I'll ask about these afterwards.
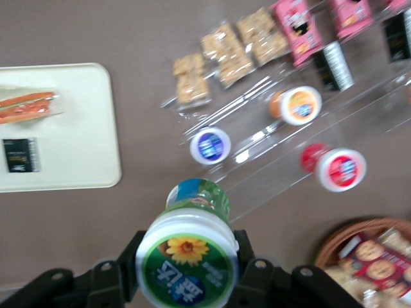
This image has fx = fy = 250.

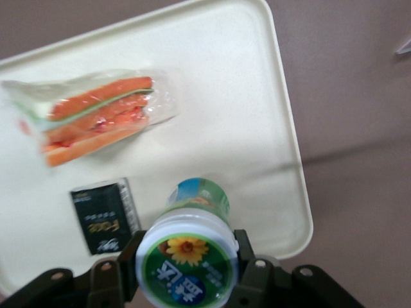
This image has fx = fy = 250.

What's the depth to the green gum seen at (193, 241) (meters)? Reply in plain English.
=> From where the picture was taken, the green gum seen at (193, 241) is about 0.121 m away.
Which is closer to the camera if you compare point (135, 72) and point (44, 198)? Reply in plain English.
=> Of point (135, 72) and point (44, 198), the one in front from the camera's view is point (135, 72).
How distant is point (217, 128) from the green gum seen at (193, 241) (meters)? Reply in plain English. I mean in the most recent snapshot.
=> The Euclidean distance from the green gum seen at (193, 241) to point (217, 128) measures 0.149 m.
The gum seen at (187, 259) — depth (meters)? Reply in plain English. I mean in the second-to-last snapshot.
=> Along the camera's viewing axis, the gum seen at (187, 259) is 0.122 m out.
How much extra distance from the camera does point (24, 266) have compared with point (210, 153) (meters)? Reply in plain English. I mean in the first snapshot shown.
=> From the viewpoint, point (24, 266) is farther than point (210, 153) by approximately 0.225 m.
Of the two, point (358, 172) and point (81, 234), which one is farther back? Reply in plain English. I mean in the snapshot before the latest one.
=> For point (358, 172) versus point (81, 234), the deeper object is point (81, 234).
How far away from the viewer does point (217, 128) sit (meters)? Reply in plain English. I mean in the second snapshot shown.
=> The depth of point (217, 128) is 0.252 m.
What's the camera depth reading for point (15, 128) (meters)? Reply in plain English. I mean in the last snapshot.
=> Measured from the camera, point (15, 128) is 0.276 m away.
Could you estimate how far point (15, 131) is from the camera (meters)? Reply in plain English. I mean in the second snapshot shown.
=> The range from the camera to point (15, 131) is 0.277 m.
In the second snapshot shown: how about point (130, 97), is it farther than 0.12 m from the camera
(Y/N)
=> Y
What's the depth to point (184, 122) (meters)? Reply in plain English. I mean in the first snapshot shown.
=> Point (184, 122) lies at roughly 0.533 m from the camera.
